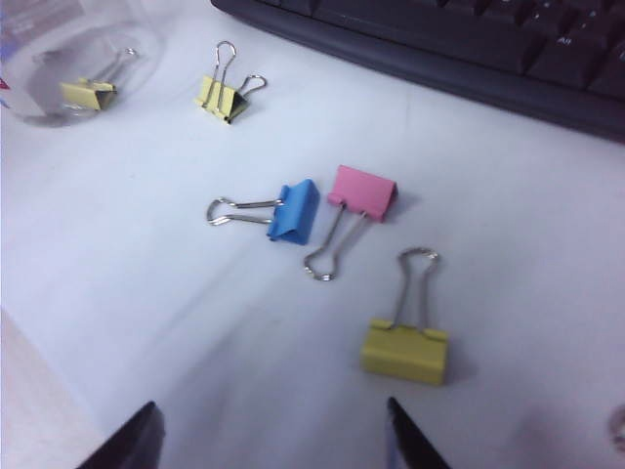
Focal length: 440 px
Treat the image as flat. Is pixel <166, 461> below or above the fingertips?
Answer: In the image, pixel <166, 461> is below the fingertips.
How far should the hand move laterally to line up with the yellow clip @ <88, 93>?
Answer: Should be 12.1 centimeters to the left.
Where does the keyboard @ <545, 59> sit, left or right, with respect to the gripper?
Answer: Right, that's it.
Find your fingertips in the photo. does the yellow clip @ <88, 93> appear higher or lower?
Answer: The yellow clip @ <88, 93> is higher in the photo.
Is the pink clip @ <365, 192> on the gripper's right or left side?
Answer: right
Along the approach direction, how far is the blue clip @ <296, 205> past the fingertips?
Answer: About 9.6 centimeters along the axis.
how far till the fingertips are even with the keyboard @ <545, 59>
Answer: Close to 13.2 centimeters.
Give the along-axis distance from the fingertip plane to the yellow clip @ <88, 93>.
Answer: Something like 18.5 centimeters.
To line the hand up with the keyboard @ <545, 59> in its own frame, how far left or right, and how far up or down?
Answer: The gripper should go 9.9 centimeters to the right and 4.7 centimeters up.
